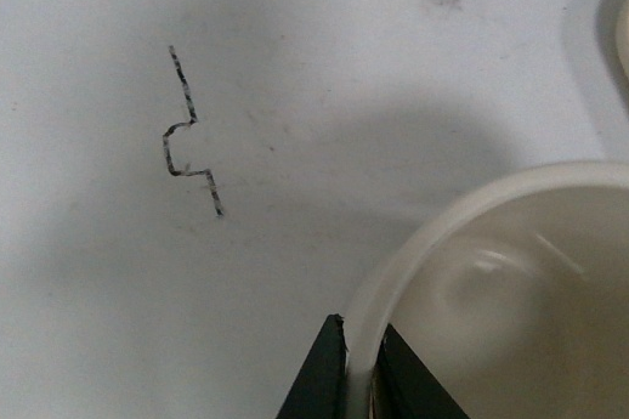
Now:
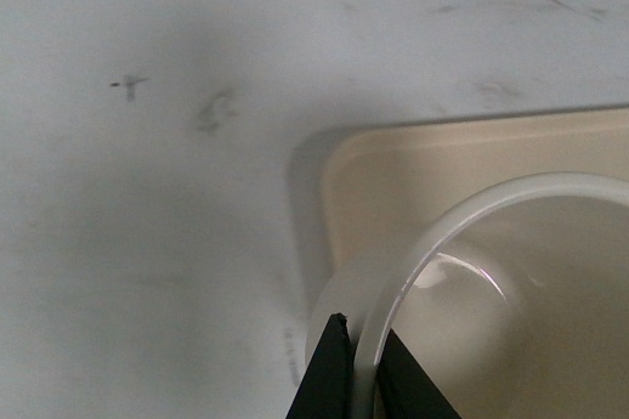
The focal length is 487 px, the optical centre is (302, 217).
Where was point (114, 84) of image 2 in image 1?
out of view
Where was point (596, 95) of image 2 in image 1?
out of view
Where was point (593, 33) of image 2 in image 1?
out of view
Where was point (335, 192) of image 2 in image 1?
out of view
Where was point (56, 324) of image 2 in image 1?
[328, 264]
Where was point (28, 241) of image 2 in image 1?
[271, 168]
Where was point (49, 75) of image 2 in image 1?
out of view
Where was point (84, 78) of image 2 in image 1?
out of view
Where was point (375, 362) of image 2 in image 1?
on the gripper
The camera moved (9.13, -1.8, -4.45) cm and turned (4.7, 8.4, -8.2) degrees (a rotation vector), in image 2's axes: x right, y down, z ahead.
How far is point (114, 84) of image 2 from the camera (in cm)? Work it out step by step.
In image 1: out of view, so can't triangulate
Estimated depth ≈ 25.2 cm
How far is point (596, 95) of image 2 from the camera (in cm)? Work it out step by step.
In image 1: out of view, so can't triangulate
Estimated depth ≈ 31.4 cm
